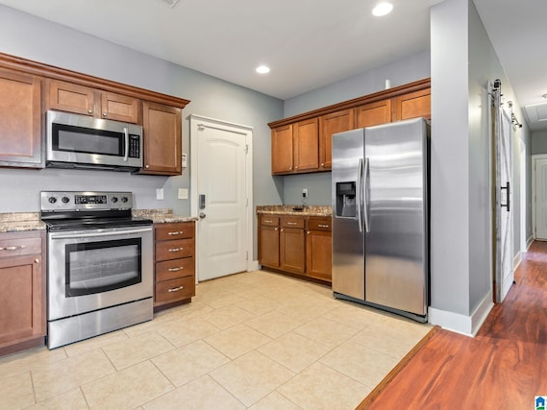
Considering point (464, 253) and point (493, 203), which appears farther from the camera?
point (493, 203)

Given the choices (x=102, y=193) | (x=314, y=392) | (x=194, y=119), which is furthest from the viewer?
(x=194, y=119)

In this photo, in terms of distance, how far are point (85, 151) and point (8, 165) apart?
56 centimetres

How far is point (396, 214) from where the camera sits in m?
2.78

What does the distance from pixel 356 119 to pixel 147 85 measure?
101 inches

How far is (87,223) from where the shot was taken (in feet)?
7.77

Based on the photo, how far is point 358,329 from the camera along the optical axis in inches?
101

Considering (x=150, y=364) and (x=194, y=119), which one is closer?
(x=150, y=364)

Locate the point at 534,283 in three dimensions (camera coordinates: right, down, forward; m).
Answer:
(3.37, 1.02, 3.98)

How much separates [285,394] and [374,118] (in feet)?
10.1

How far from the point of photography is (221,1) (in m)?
2.55

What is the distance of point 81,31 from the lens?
2.91m

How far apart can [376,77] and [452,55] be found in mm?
1403

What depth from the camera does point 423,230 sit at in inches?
104

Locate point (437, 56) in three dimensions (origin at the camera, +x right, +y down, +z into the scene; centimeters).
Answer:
(143, -130, 265)

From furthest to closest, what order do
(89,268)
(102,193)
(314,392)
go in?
(102,193) > (89,268) > (314,392)

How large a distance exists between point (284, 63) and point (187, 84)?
4.10ft

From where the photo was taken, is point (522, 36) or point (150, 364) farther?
point (522, 36)

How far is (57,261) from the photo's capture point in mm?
2200

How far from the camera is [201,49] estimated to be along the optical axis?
131 inches

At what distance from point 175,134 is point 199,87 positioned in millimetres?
1009

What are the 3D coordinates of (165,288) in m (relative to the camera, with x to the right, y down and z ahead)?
(-1.06, 0.82, 2.88)

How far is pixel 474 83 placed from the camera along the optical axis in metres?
2.69
